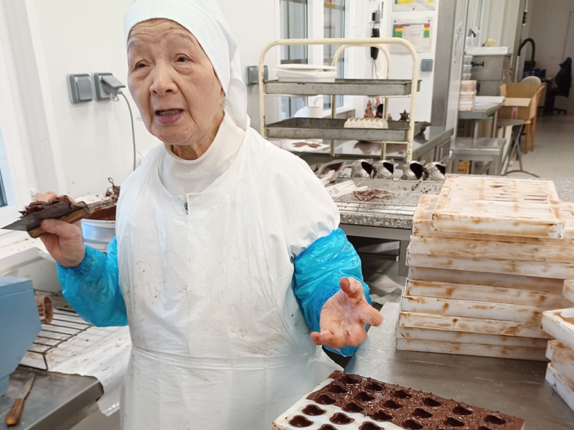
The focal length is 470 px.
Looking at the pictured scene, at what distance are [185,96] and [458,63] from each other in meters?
4.58

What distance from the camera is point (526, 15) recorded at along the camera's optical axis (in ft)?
35.7

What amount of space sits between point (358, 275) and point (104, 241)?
3.28 feet

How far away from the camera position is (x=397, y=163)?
2.76 m

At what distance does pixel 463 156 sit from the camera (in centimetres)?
383

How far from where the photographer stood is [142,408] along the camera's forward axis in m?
1.09

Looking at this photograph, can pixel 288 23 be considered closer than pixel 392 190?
No

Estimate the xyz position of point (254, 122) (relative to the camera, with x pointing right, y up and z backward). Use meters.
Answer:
(-0.24, 0.67, -3.39)

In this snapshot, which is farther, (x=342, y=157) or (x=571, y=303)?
(x=342, y=157)

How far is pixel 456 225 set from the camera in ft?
3.14

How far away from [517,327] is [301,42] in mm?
2103

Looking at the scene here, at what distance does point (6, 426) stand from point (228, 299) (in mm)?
667

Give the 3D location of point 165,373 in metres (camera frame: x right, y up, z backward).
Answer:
(-0.27, -0.36, -1.06)

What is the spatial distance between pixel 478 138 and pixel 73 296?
4.13 metres

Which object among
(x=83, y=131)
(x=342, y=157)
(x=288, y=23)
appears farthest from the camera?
(x=288, y=23)

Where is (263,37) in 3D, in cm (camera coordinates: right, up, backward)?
(-16, 123, -323)

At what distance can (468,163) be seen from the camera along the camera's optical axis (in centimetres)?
510

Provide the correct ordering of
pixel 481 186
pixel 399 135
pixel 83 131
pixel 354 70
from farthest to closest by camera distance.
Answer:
pixel 354 70
pixel 399 135
pixel 83 131
pixel 481 186

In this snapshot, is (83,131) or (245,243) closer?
(245,243)

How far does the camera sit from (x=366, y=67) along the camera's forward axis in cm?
532

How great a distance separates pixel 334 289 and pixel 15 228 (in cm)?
65

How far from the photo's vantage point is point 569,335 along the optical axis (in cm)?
84

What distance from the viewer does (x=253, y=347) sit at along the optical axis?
40.9 inches
